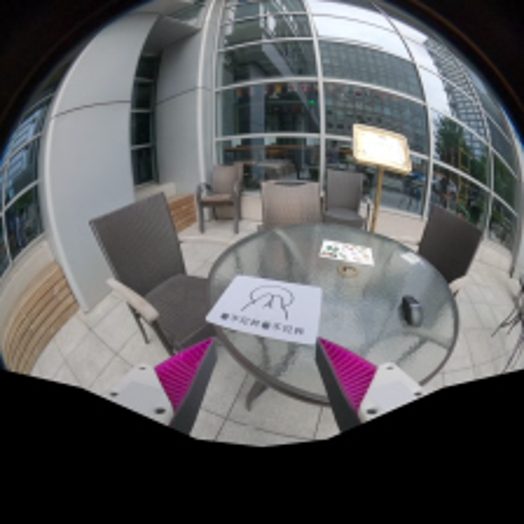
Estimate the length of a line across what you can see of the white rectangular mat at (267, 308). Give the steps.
Physical size ≈ 26.4 cm
Edge pixels: (218, 301), (318, 316)
Apparent size = √((318 - 218)² + (316 - 301)²) = 101 px
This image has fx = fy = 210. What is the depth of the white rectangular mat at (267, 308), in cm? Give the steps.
Depth = focal length × physical size / apparent size = 210 × 26.4 / 101 = 54.9 cm
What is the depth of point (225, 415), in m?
0.846
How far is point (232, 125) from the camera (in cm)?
304.7
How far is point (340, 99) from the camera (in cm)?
208.8
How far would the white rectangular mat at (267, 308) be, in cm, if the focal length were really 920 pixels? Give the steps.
Depth = focal length × physical size / apparent size = 920 × 26.4 / 101 = 240.5 cm
